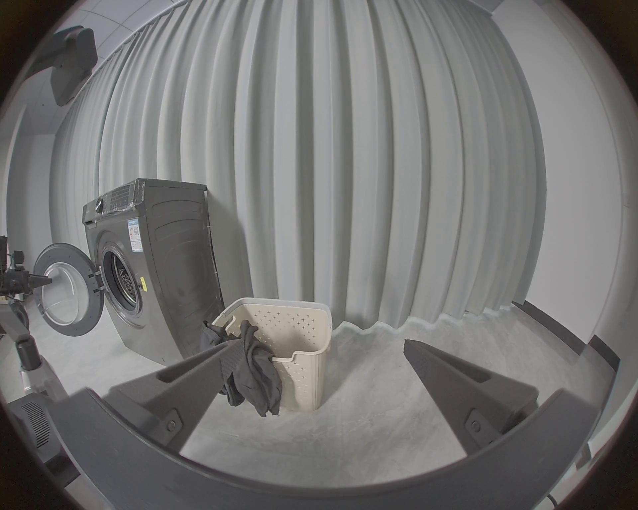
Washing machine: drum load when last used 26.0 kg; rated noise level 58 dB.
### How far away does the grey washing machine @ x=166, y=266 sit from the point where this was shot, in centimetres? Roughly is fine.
~51 cm

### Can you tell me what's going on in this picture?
A gripper's two jaws point into a curtained room where an appliance with an open round door stands near a basket with dark clothing hanging over its edge.

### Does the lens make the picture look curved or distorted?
Yes, it has a strong fisheye distortion with dark, rounded corners.

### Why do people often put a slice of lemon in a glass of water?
They do it to give the water a fresh, slightly tangy flavour.

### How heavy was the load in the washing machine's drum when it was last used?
The drum load was 26.0 kg when it was last used.

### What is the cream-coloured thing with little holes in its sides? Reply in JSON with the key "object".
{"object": "laundry basket"}

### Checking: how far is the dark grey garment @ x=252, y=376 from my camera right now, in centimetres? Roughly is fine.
~37 cm

